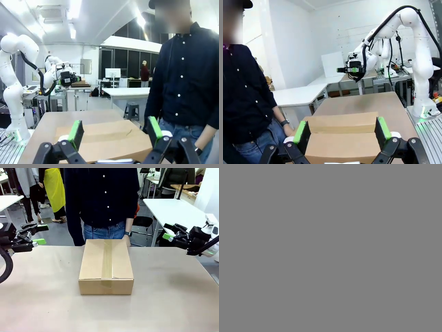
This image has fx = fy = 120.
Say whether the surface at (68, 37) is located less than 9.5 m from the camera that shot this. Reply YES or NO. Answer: YES
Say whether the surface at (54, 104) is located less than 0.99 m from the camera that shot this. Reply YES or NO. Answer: NO
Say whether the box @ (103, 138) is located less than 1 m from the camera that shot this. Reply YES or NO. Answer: YES
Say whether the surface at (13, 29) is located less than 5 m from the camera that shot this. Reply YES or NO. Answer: YES
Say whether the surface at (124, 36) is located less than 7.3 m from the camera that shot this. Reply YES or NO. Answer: YES
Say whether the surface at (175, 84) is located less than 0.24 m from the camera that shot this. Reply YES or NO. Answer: NO
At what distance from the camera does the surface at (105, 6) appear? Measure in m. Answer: 2.06 m
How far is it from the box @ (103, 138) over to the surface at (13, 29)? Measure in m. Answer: 4.15 m
